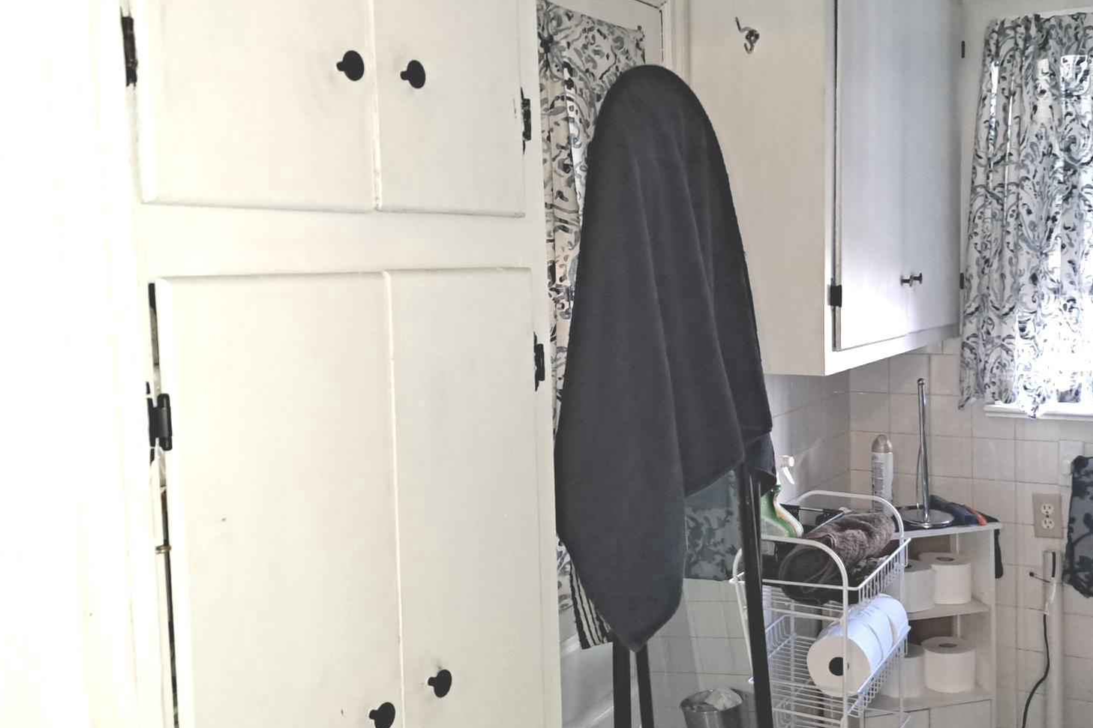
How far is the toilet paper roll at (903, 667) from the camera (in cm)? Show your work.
Edges: (908, 642), (908, 700)
Physical span: about 14.7 cm
Span in the image = 700 - 642 = 58 px
Focal length: about 1070 px
Depth = focal length * physical span / span in the image = 1070 * 14.7 / 58 = 271.2 cm
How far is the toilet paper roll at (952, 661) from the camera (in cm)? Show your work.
Edges: (948, 636), (948, 693)
Physical span: about 14.7 cm
Span in the image = 693 - 636 = 57 px
Depth = focal length * physical span / span in the image = 1070 * 14.7 / 57 = 275.9 cm
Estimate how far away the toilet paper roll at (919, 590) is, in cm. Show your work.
Edges: (917, 561), (917, 612)
Physical span: about 12.8 cm
Span in the image = 612 - 561 = 51 px
Depth = focal length * physical span / span in the image = 1070 * 12.8 / 51 = 268.5 cm
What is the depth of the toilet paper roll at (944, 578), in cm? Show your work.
Edges: (921, 561), (969, 561)
Physical span: about 12.2 cm
Span in the image = 969 - 921 = 48 px
Depth = focal length * physical span / span in the image = 1070 * 12.2 / 48 = 272.0 cm
